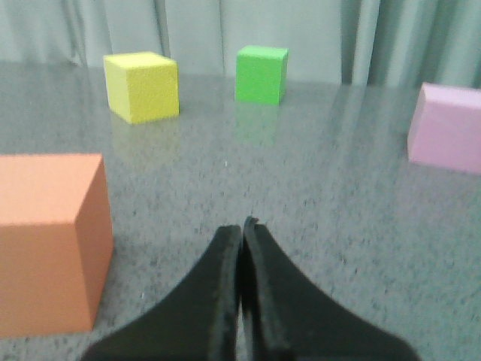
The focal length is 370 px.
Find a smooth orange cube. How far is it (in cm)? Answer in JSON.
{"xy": [47, 241], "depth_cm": 15.1}
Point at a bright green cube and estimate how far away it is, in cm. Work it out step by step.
Location: (261, 74)
Edges: (236, 72), (284, 76)
Span in the image = √((284 − 236)² + (76 − 72)²) = 48 px
Actual span ≈ 6.4 cm
Distance from the camera = focal length × actual span ÷ span in the image = 370 × 6.4 ÷ 48 = 49.3 cm
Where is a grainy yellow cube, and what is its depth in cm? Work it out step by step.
Location: (142, 86)
Edges: (107, 89), (177, 85)
Span in the image = √((177 − 107)² + (89 − 85)²) = 70 px
Actual span ≈ 8.2 cm
Distance from the camera = focal length × actual span ÷ span in the image = 370 × 8.2 ÷ 70 = 43.3 cm
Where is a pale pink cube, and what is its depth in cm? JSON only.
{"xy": [446, 127], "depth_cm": 33.3}
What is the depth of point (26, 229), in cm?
14.7
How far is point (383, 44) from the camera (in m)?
0.61
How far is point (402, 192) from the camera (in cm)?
30.4
